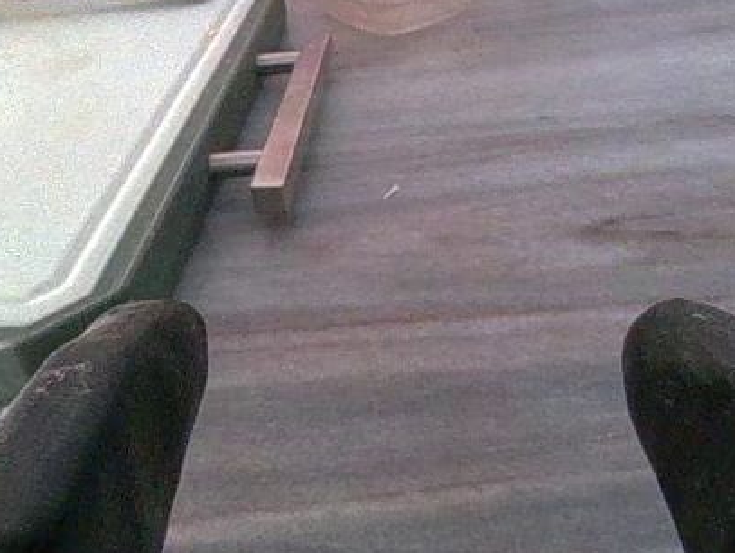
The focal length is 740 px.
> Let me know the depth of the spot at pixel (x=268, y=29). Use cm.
34.7 cm
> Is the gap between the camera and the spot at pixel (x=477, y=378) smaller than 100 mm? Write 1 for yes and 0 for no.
0
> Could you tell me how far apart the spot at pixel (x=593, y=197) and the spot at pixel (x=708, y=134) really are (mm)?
59 mm
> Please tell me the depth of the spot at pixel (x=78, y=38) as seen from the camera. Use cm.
33.5 cm
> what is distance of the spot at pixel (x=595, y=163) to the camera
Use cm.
25.3 cm
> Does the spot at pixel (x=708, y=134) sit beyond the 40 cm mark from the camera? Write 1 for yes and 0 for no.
0
